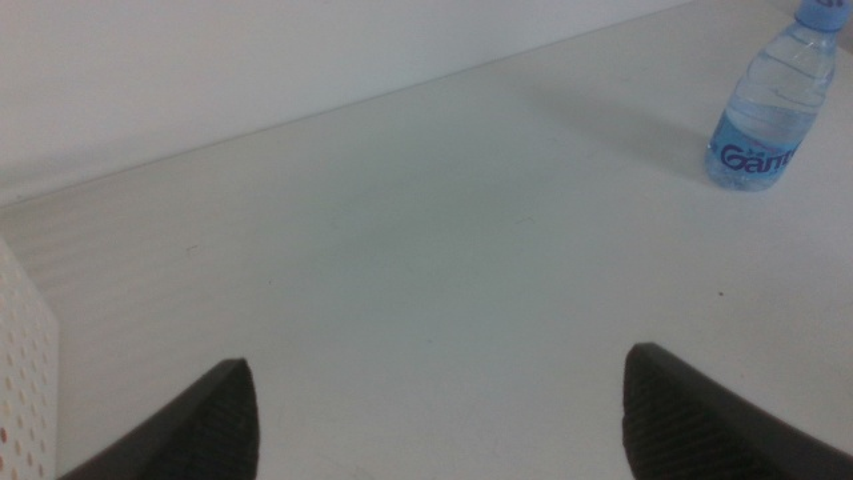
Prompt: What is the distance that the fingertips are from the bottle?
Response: 0.447 m

